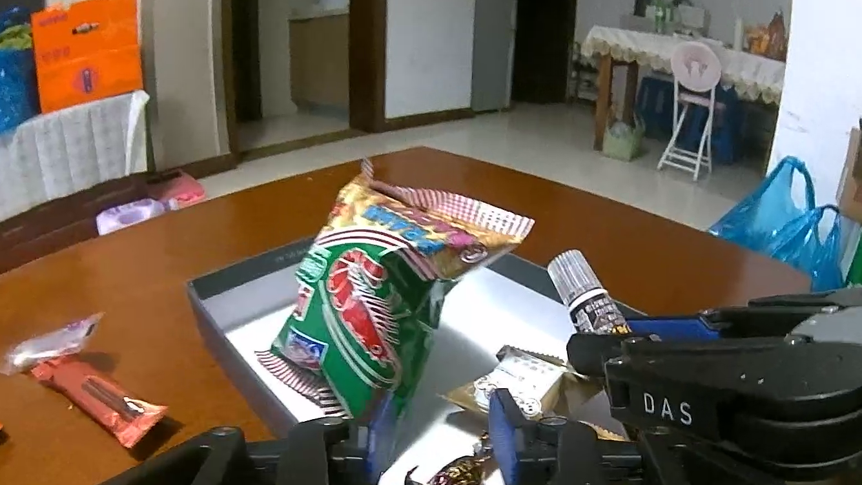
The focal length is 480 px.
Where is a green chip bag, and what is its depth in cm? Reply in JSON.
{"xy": [369, 320], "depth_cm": 19.0}
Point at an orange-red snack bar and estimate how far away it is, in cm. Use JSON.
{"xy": [101, 401], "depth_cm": 20.2}
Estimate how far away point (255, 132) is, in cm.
296.4
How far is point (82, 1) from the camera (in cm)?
107.2
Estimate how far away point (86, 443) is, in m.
0.193
